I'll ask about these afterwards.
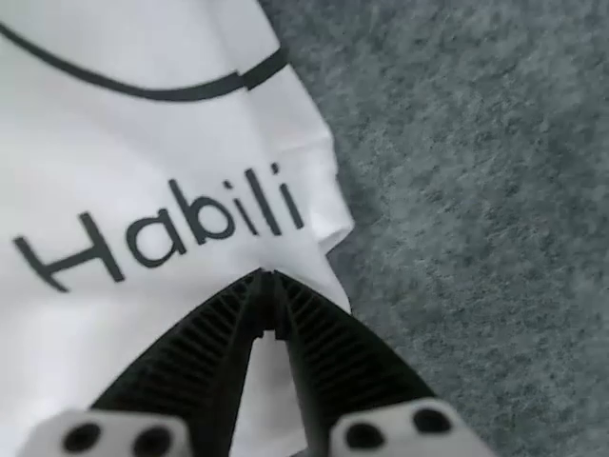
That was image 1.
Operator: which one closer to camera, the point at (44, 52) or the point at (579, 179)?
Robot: The point at (44, 52)
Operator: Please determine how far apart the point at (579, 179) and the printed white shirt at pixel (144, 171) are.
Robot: Around 13.6 centimetres
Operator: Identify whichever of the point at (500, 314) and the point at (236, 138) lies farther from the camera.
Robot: The point at (500, 314)
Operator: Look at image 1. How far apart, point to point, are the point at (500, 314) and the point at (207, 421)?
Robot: Around 11.8 centimetres
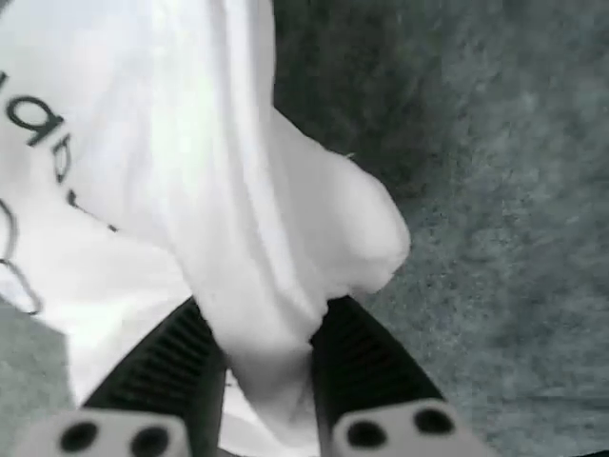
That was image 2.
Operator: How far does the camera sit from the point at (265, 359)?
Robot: Around 10.7 centimetres
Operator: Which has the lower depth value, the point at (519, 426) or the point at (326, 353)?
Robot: The point at (326, 353)
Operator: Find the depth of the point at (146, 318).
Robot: Around 13.8 centimetres
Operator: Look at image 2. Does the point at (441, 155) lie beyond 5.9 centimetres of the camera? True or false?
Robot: True
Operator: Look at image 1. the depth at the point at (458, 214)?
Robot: Around 14.2 centimetres
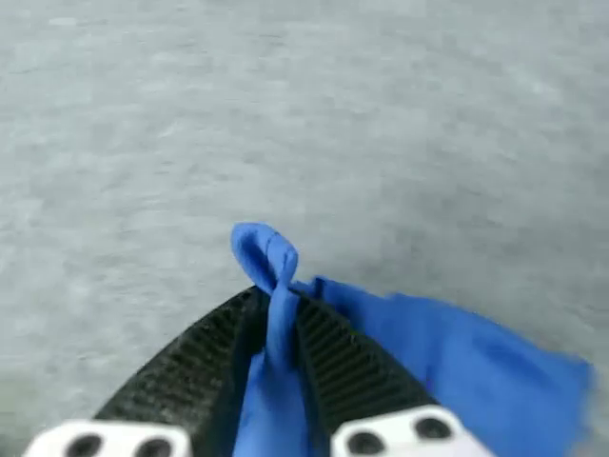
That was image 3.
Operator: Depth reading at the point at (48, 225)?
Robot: Around 26.1 centimetres
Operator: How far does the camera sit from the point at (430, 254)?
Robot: Around 21.8 centimetres
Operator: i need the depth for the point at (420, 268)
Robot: Around 21.9 centimetres
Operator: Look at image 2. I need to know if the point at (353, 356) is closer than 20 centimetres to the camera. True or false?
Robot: True
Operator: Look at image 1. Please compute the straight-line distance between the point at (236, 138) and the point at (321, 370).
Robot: Around 6.9 centimetres
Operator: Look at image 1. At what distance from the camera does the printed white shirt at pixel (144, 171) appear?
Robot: Around 12.5 centimetres
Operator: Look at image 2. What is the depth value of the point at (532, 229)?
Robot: Around 15.2 centimetres
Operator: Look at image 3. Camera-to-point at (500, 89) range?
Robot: Around 21.9 centimetres
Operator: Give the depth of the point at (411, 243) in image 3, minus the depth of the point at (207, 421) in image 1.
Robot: 14.0 centimetres
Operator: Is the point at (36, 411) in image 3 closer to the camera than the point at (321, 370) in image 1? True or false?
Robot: False
